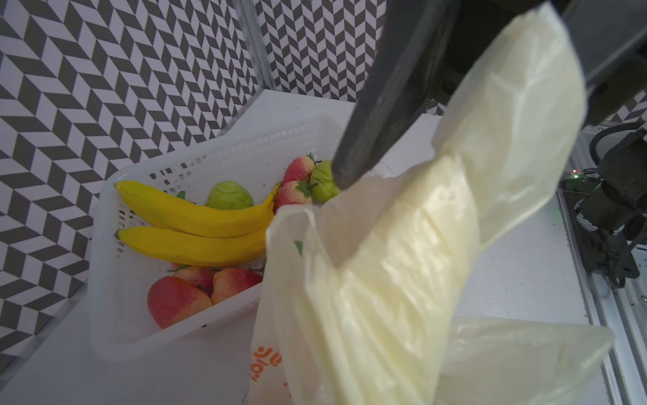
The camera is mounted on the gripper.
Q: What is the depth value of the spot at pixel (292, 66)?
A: 0.710 meters
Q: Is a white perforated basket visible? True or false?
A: True
